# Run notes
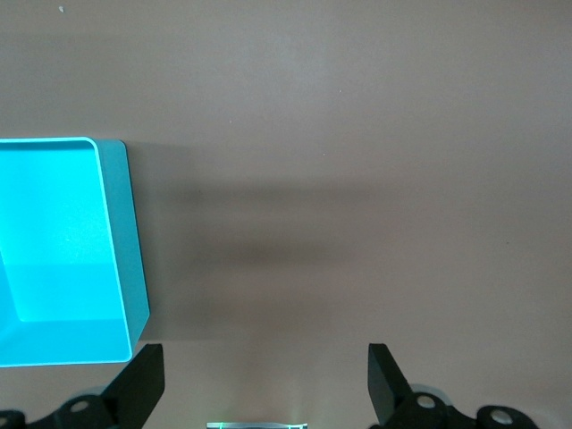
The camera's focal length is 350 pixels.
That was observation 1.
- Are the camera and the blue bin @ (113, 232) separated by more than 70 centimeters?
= No
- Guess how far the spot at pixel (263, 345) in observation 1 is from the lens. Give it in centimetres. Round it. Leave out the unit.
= 62
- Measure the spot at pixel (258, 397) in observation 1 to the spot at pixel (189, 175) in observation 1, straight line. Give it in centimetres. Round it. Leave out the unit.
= 43
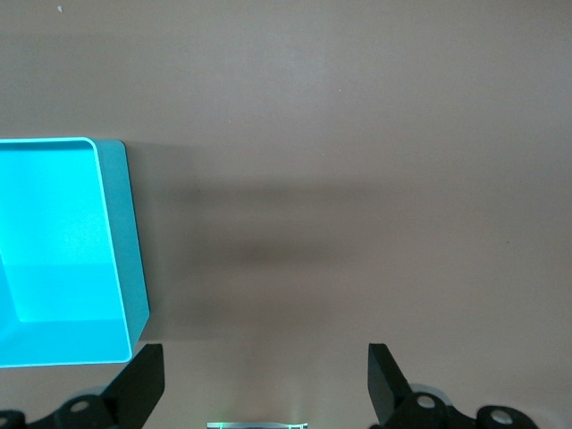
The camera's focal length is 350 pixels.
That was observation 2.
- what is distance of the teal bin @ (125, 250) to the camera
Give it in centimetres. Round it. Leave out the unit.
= 49
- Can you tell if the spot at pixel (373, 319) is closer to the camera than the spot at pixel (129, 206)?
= No
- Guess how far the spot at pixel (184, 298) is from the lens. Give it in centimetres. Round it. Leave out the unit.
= 59
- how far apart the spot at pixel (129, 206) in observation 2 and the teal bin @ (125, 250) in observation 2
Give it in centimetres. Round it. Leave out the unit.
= 7
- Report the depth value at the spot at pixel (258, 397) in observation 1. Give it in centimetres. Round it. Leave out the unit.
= 65
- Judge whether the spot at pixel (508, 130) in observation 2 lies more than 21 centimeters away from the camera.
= Yes
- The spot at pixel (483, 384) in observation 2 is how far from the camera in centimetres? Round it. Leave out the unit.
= 66
